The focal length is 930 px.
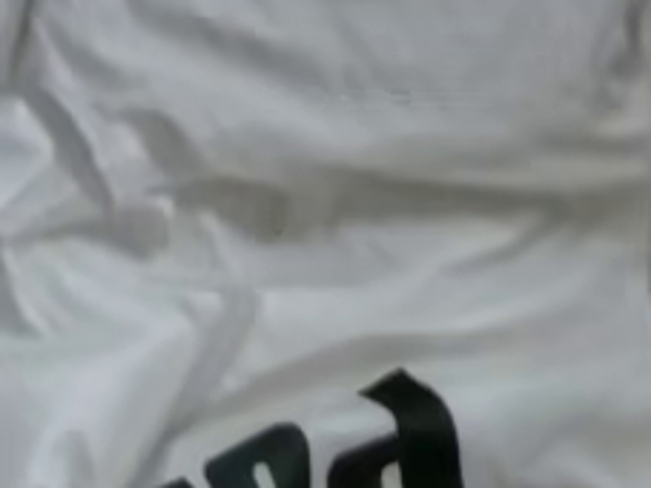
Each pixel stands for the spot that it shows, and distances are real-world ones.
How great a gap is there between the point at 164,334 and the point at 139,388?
0.086ft

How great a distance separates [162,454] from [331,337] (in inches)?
3.62

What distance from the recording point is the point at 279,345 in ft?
1.073

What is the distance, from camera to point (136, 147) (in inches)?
13.73

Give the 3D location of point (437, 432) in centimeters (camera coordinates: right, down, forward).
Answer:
(3.6, 5.9, 29.9)

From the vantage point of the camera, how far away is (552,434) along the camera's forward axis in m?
0.278

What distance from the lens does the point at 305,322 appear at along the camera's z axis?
1.049 ft

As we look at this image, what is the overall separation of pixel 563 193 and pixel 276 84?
0.105m

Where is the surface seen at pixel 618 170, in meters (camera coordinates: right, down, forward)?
(0.083, -0.021, 0.255)

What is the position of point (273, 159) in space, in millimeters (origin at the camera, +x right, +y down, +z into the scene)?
(-16, -29, 317)

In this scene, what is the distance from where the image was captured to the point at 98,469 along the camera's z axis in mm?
382

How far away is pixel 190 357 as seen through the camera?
0.349 m

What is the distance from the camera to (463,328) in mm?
289

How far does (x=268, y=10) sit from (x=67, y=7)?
0.092 metres

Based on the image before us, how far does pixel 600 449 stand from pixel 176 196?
17.0cm

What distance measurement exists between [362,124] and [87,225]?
12.8 centimetres

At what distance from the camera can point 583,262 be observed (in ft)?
0.868

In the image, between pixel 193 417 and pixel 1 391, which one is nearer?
pixel 193 417

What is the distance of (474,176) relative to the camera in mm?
279
